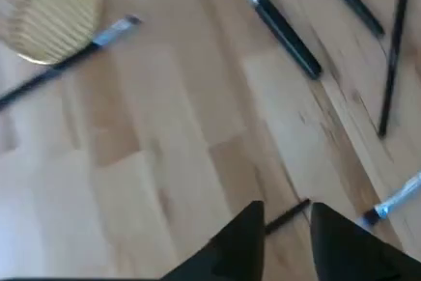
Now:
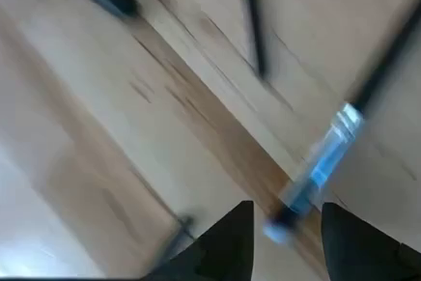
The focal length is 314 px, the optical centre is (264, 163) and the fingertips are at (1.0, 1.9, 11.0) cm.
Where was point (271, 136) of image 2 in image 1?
[375, 170]
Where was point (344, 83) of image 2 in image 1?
out of view
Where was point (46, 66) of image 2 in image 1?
[248, 85]
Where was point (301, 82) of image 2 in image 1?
[402, 147]
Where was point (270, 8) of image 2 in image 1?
[397, 101]
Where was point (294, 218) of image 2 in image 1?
[374, 221]
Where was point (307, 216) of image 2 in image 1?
[381, 222]
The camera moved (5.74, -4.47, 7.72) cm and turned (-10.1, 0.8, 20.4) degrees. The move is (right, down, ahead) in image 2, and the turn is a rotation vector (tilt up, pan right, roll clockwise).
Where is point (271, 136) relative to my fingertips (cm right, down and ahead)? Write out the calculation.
Same point in image 1: (375, 170)
Lens distortion: small
Corrected for the turn = (375, 170) rotated by (10.1, -0.8, -20.4) degrees = (358, 76)
Parallax in x = 358 - 271 = 87 px
Pixels from centre = 358 - 264 = 94 px
Depth = (focal length × move right - pixels from centre × move ahead) / parallax = (314 × 5.74 - 94 × 7.72) / 87 = (1802.36 - 725.68) / 87 = 1076.68 / 87 = 12.4 cm
Right of the camera = (x - centre x) × depth / focal length = (271 - 264) × 12.4 / 314 = 0.3 cm
Down from the camera = (y - centre y) × depth / focal length = (136 - 163) × 12.4 / 314 = -1.1 cm
From the fingertips = (right, down, depth) - fingertips = (0.3, -1.1, 12.4) - (1.0, 1.9, 11.0) = (-0.7, -3.0, 1.4) cm
Is that point where the fingertips would close? no
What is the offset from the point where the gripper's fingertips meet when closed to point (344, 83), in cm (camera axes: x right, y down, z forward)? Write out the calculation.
Same point in image 1: out of view, so can't triangulate
Estimated depth ≈ 11.7 cm
Right of the camera = (x - centre x) × depth / focal length = (344 - 264) × 11.7 / 314 = 3.0 cm
Down from the camera = (y - centre y) × depth / focal length = (83 - 163) × 11.7 / 314 = -3.0 cm
From the fingertips = (right, down, depth) - fingertips = (3.0, -3.0, 11.7) - (1.0, 1.9, 11.0) = (2.0, -4.9, 0.7) cm
Is that point where the fingertips would close? no
